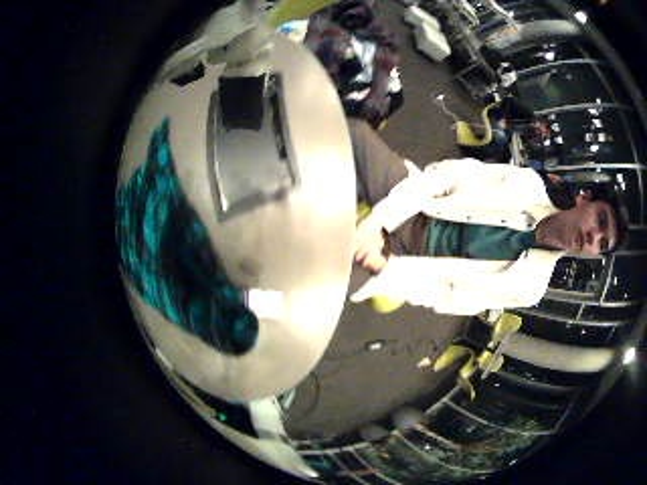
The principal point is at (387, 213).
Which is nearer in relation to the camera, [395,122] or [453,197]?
[453,197]

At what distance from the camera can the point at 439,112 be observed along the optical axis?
5.228 ft

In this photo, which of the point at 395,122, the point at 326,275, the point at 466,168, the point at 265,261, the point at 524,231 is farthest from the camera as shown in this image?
the point at 395,122

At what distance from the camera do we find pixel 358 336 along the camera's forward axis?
1.02 m

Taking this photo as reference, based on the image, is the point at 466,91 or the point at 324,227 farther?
the point at 466,91

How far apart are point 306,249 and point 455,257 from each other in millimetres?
443

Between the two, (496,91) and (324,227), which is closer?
(324,227)

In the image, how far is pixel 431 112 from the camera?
1.50 m

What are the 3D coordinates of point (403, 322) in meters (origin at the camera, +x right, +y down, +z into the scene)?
(0.144, 1.045, 1.262)

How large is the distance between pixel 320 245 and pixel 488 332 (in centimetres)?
321.7

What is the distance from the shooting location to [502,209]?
0.38 m

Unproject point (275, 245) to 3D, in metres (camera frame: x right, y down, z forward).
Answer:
(-0.159, 0.045, 0.181)

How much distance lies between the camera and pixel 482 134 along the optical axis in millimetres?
1555

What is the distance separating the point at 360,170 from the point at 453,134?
1.78 metres

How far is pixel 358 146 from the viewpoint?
46.1 centimetres

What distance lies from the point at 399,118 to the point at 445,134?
0.70 m

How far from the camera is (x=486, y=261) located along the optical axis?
0.39 meters

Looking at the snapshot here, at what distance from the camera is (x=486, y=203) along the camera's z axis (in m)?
0.41

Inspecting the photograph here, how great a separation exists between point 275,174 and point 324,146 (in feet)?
0.29

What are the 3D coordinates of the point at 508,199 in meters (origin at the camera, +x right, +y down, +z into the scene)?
(0.347, -0.042, 0.365)

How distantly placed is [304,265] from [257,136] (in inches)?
8.09

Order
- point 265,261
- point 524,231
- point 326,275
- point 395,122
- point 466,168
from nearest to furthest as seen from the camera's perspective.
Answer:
point 265,261
point 326,275
point 524,231
point 466,168
point 395,122

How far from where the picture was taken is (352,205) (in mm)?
248
